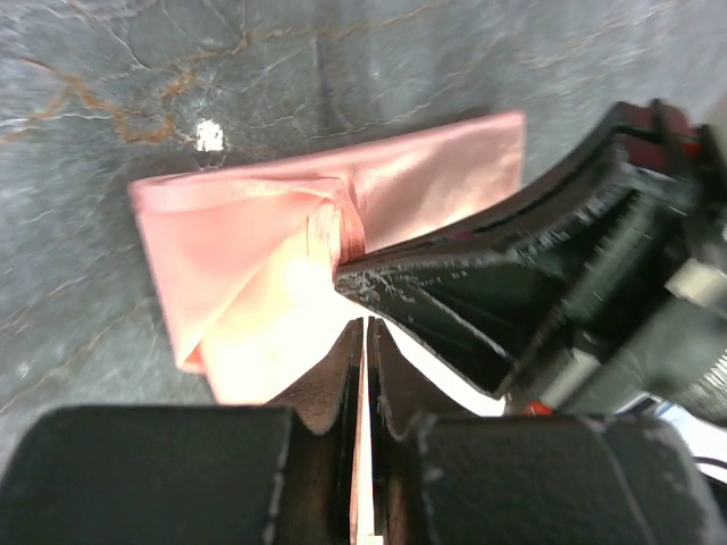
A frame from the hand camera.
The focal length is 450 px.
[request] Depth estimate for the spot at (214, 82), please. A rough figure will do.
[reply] 15cm
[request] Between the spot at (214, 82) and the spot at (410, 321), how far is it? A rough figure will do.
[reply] 11cm
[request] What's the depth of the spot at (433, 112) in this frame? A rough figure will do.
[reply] 20cm
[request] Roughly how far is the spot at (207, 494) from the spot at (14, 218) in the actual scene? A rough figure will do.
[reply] 14cm
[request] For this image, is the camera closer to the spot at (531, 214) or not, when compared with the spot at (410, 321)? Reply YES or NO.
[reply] YES
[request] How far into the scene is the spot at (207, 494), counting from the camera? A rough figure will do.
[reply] 3cm
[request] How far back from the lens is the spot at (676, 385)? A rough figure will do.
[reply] 13cm
